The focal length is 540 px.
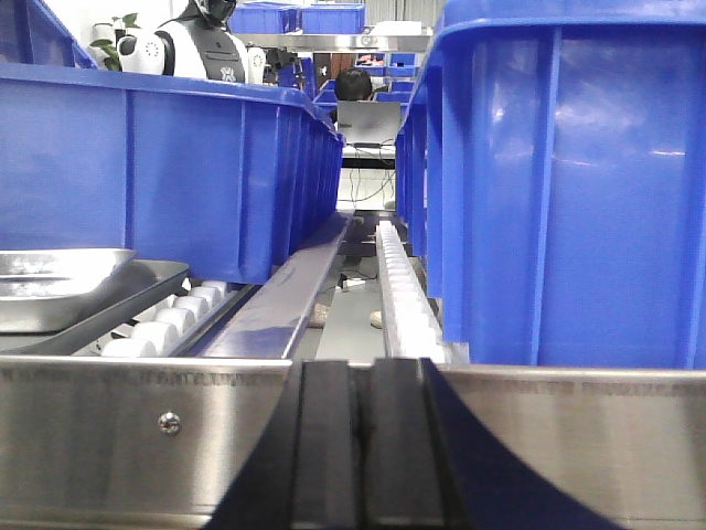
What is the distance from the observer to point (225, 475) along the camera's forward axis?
223 millimetres

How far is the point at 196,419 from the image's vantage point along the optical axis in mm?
226

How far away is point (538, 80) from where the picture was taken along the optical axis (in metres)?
0.230

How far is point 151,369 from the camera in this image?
22.3 cm

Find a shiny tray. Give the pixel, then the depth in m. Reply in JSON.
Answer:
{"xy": [44, 285], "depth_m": 0.398}

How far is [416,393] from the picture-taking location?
9.7 cm

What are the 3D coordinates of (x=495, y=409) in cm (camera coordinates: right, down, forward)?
(5.9, 6.6, 22.4)

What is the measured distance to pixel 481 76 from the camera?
9.25 inches

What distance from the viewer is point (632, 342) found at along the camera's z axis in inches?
9.79

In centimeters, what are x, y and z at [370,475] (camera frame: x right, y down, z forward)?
(0.3, 3.3, 7.9)

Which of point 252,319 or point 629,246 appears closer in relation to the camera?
point 629,246

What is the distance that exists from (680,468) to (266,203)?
1.202 ft

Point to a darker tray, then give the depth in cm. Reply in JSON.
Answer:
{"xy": [150, 279], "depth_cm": 41.7}

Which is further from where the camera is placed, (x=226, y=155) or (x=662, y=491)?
(x=226, y=155)

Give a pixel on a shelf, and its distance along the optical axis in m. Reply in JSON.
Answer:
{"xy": [166, 166], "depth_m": 0.485}

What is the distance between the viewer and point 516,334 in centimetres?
24.7

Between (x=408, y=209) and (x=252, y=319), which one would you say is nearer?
(x=252, y=319)

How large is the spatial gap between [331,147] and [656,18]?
2.135 ft

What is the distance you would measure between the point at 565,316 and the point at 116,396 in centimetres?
19.5

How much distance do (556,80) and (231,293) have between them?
0.348 m
